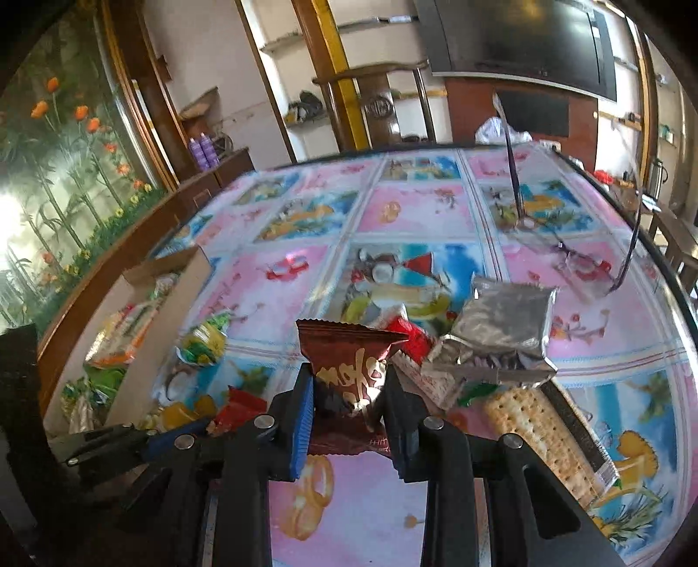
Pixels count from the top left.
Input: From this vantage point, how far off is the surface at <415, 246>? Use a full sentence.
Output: In this image, the depth of the surface at <415, 246> is roughly 9.7 in.
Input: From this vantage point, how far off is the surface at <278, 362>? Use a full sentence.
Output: In this image, the depth of the surface at <278, 362> is roughly 7.4 in.
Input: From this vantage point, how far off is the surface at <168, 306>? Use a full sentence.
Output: In this image, the depth of the surface at <168, 306> is roughly 9.1 in.
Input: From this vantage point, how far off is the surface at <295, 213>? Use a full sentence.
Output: In this image, the depth of the surface at <295, 213> is roughly 14.5 in.
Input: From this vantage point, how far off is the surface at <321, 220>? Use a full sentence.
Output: In this image, the depth of the surface at <321, 220> is roughly 13.1 in.
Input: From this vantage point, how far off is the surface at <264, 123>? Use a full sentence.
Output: In this image, the depth of the surface at <264, 123> is roughly 52.9 in.
